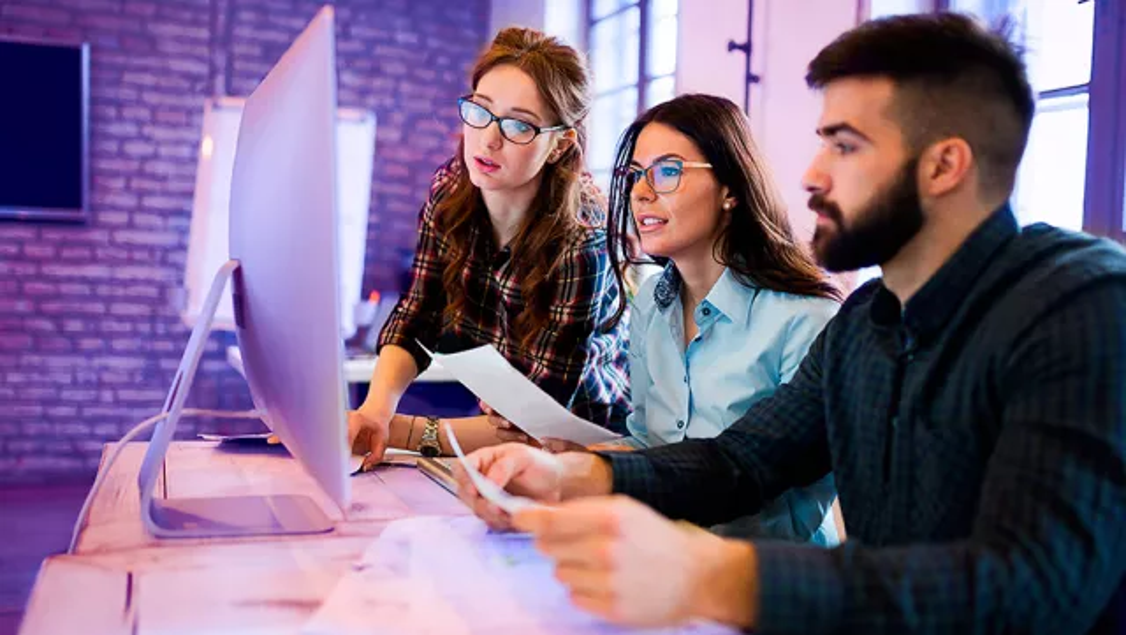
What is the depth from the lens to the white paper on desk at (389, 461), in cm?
162.3
